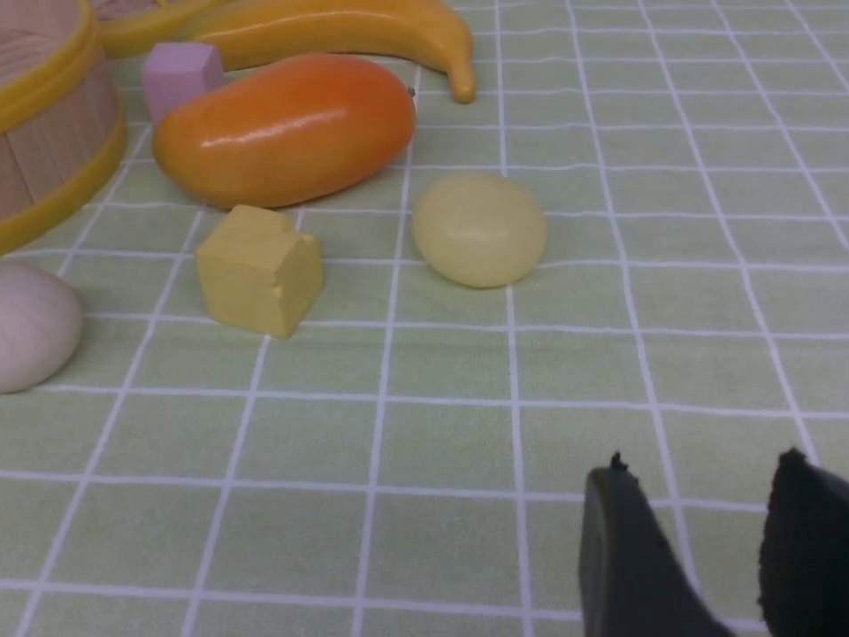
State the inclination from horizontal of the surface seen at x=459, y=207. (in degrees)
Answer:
Approx. 27 deg
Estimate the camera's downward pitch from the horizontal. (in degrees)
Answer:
Approx. 43 deg
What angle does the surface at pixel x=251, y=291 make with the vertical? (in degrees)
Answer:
Approx. 0 deg
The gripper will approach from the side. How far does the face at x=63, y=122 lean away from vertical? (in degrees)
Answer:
Approx. 3 deg
